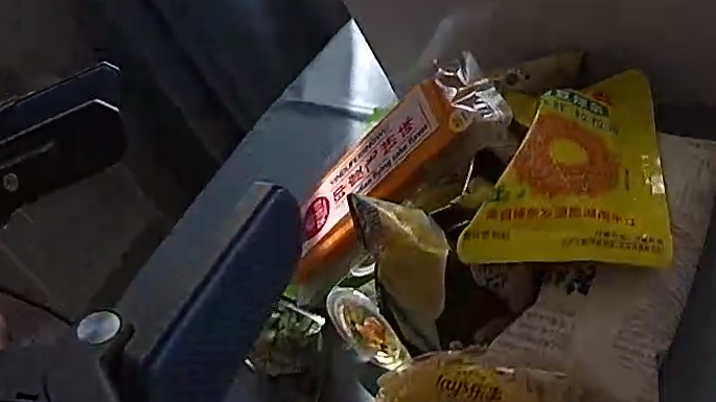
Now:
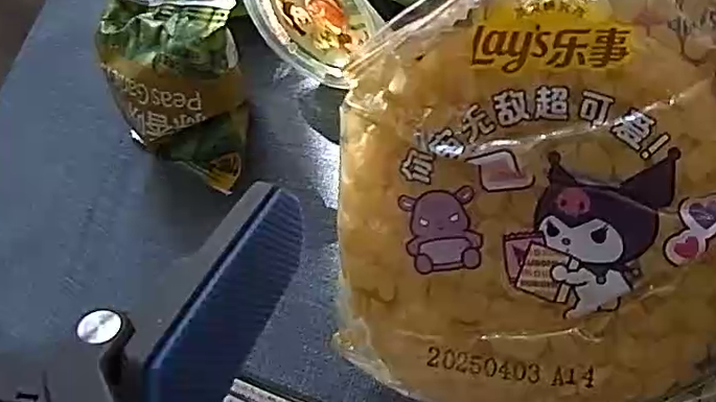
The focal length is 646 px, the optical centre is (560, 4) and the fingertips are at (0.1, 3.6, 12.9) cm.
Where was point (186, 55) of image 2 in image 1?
[293, 341]
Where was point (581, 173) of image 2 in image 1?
out of view
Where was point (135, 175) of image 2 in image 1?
[254, 389]
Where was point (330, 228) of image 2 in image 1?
out of view
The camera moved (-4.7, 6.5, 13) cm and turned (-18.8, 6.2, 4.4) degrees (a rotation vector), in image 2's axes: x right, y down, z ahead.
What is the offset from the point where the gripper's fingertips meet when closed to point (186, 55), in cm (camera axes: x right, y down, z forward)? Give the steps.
In image 1: (293, 341)
Lens distortion: too large to triangulate
Depth by eye ≈ 14.0 cm
Right of the camera ≈ -9.3 cm
Down from the camera ≈ 1.3 cm
Offset = (right, down, depth) - fingertips = (-9.3, 1.3, 14.0) - (0.1, 3.6, 12.9) = (-9.4, -2.3, 1.1) cm
Is that point where the fingertips would close? no
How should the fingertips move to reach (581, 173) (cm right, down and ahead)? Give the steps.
In image 1: out of view, so can't triangulate
Depth by eye ≈ 10.0 cm
Right of the camera = (x - centre x) × depth / focal length = (581 - 560) × 10.0 / 646 = 0.3 cm
Down from the camera = (y - centre y) × depth / focal length = (173 - 4) × 10.0 / 646 = 2.6 cm
Offset = (right, down, depth) - fingertips = (0.3, 2.6, 10.0) - (0.1, 3.6, 12.9) = (0.2, -1.0, -2.9) cm
Is that point where the fingertips would close? maybe
